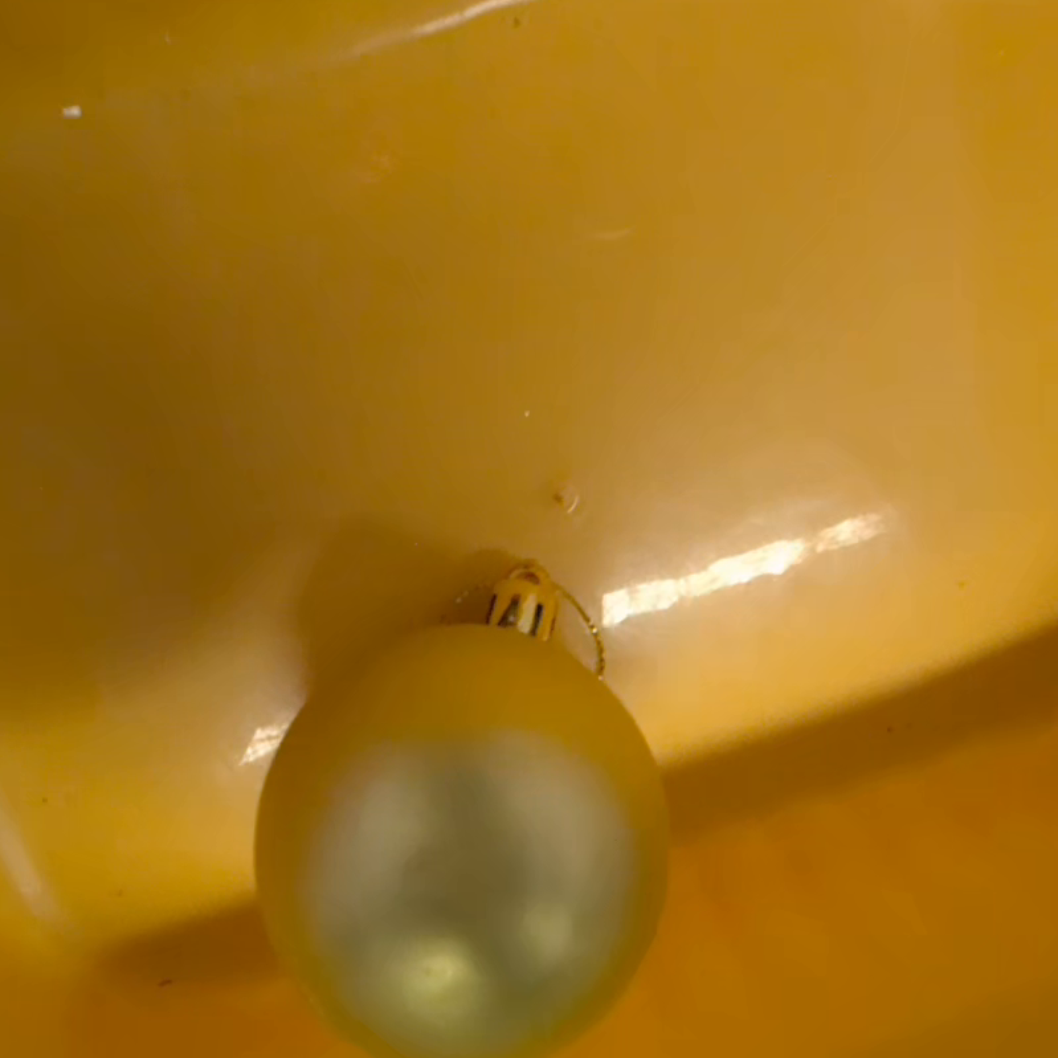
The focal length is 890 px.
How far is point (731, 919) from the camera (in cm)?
15.6
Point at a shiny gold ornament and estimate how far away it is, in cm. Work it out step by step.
Location: (464, 822)
Edges: (363, 669), (581, 1028)
Size in the image = sqrt((581 - 363)^2 + (1028 - 669)^2) = 420 px
Physical size: about 5.7 cm
Depth = focal length * physical size / size in the image = 890 * 5.7 / 420 = 12.1 cm
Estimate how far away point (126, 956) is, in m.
0.160
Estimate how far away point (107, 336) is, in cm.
13.2
